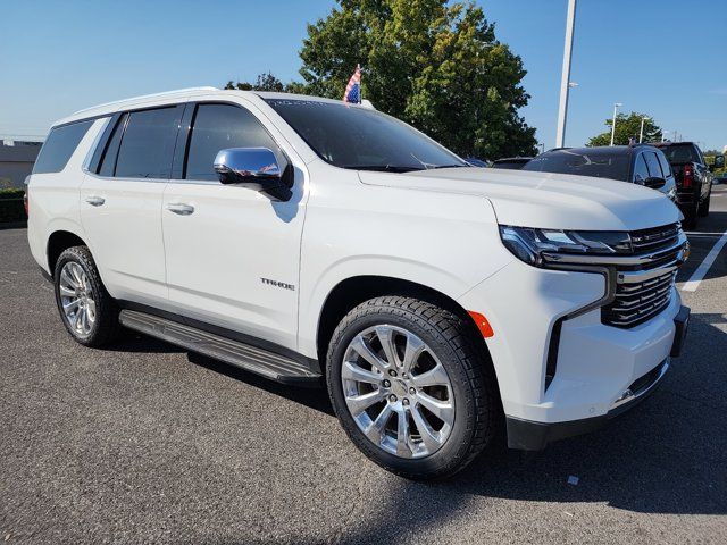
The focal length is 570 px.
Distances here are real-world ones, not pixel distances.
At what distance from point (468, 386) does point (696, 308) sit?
4.25m

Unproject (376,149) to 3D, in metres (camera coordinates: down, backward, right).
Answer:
(-0.72, -3.31, 0.08)

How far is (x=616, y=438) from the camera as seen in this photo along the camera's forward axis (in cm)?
301

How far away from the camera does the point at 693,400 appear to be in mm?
3455

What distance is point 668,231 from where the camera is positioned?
260 cm

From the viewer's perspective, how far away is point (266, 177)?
2785mm

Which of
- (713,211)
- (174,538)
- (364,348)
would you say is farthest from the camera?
(713,211)

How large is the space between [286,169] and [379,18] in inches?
1341

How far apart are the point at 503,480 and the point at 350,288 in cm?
114

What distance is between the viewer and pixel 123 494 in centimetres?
249

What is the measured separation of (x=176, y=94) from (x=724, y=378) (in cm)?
407

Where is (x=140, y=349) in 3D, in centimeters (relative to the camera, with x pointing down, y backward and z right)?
(60, -446, -176)

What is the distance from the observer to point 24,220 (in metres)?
16.6

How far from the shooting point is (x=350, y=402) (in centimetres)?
271

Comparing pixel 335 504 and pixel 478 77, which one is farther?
pixel 478 77

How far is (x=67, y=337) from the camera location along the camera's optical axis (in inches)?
188

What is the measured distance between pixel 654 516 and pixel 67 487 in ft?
8.34

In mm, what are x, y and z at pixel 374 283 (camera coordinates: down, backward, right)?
(51, -2670, 51)

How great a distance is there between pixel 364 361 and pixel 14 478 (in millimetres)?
1697

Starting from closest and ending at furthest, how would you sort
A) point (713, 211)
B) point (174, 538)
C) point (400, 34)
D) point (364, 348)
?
1. point (174, 538)
2. point (364, 348)
3. point (713, 211)
4. point (400, 34)

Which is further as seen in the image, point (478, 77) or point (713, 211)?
point (478, 77)

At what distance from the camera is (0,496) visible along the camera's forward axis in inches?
97.0

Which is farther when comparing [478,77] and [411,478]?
[478,77]
